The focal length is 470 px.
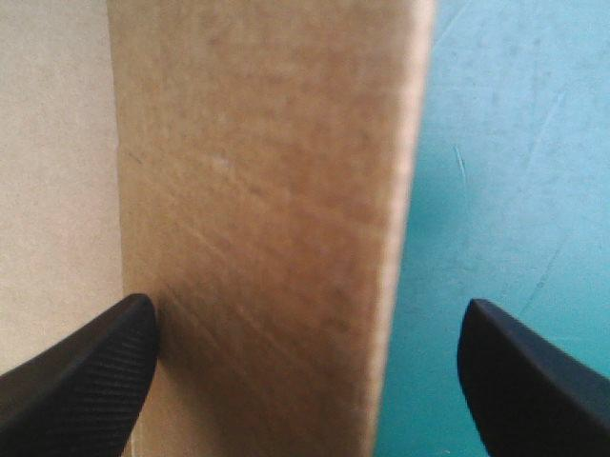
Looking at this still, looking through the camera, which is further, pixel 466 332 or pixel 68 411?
pixel 466 332

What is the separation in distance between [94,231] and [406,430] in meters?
0.146

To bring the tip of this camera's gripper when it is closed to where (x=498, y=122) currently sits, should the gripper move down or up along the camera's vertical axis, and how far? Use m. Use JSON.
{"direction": "up", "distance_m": 0.060}

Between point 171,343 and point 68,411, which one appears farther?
point 171,343

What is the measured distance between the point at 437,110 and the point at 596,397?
101mm

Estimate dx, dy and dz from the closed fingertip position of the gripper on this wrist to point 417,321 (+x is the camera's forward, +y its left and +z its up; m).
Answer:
(0.056, -0.042, -0.011)

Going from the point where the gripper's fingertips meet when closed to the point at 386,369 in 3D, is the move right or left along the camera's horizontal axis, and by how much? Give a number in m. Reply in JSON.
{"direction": "right", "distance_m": 0.031}

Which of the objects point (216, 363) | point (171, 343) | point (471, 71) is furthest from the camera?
point (471, 71)

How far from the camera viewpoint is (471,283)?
0.564ft

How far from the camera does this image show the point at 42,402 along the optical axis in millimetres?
72

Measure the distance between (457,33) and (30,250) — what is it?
0.174m

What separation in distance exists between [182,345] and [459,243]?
0.100 meters

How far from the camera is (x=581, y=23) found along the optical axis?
14.5 centimetres

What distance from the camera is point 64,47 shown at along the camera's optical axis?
0.529 feet

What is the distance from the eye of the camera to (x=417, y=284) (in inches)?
6.85

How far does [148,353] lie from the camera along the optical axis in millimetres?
115

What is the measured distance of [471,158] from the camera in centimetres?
16.0

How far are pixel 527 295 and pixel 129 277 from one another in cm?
14.4

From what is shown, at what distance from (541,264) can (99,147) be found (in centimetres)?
16.3

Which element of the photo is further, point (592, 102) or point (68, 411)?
point (592, 102)

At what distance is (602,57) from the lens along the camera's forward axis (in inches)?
5.79

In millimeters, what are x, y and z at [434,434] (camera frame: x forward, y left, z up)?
(191, -53, -92)

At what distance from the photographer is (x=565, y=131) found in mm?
154

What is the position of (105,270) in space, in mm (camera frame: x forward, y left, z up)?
(184, 77, -25)

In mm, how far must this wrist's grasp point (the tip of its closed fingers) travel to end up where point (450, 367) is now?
87

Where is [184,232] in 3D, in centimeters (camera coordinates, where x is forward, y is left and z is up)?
(11.7, 3.0, -0.7)

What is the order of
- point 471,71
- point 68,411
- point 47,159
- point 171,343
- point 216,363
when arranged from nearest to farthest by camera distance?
point 68,411 < point 216,363 < point 171,343 < point 471,71 < point 47,159
